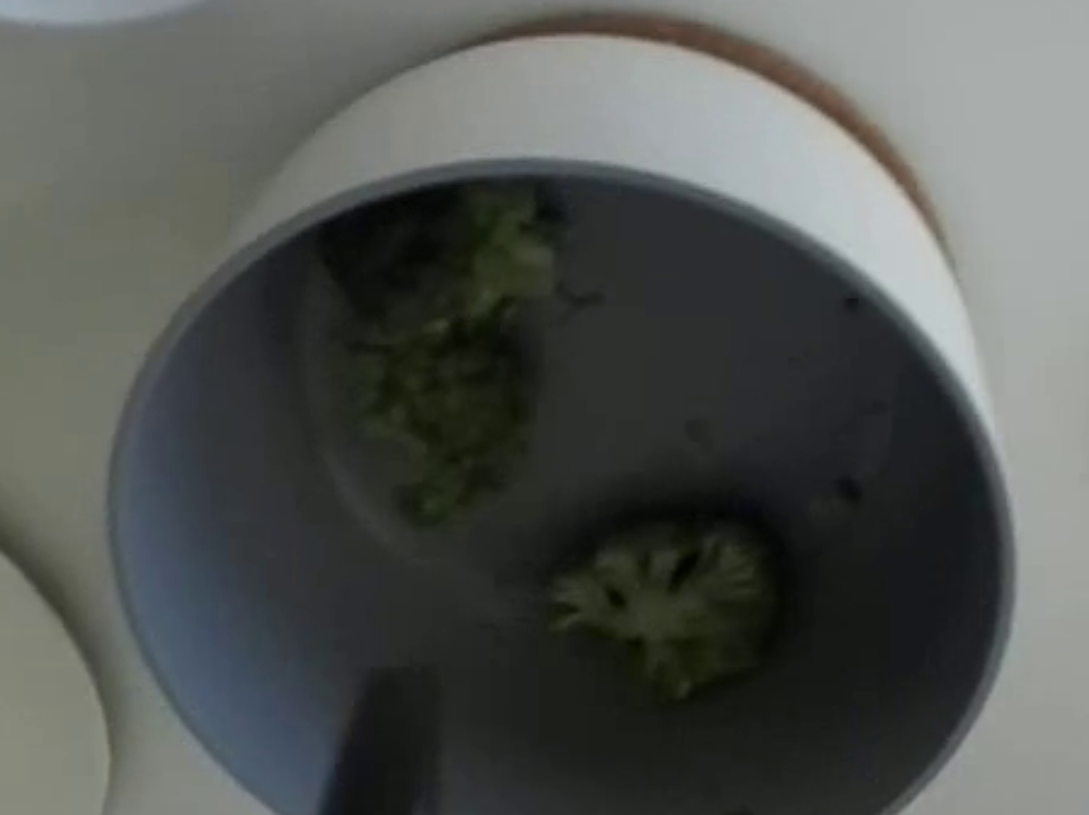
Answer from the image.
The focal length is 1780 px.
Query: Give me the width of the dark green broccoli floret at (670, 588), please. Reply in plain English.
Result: From the image, the width of the dark green broccoli floret at (670, 588) is estimated at 6.4 cm.
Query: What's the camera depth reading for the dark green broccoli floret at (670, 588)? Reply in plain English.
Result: From the lens, the dark green broccoli floret at (670, 588) is about 48.8 cm away.
